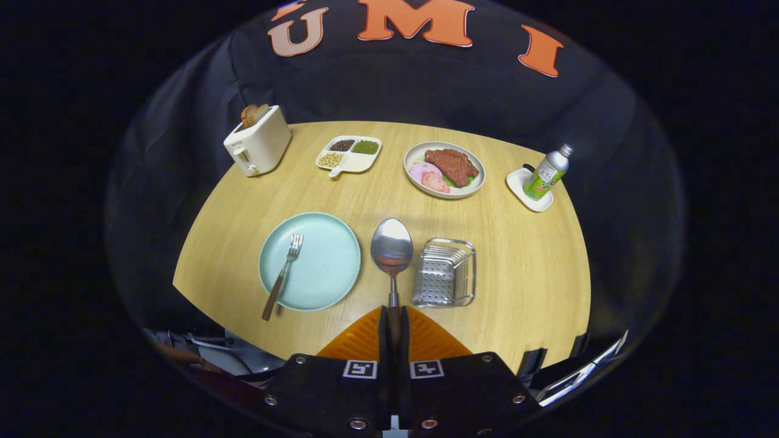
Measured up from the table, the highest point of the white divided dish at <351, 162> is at 17 millimeters.
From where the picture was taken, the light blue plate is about 330 millimeters away.
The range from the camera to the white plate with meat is 437 millimeters.
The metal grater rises 65 millimeters from the table.
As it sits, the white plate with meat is 37 millimeters tall.
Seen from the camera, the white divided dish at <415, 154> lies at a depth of 472 millimeters.
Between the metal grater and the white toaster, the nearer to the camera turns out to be the metal grater.
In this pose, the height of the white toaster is 156 millimeters.
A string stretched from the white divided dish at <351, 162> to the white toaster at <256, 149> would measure 261 millimeters.
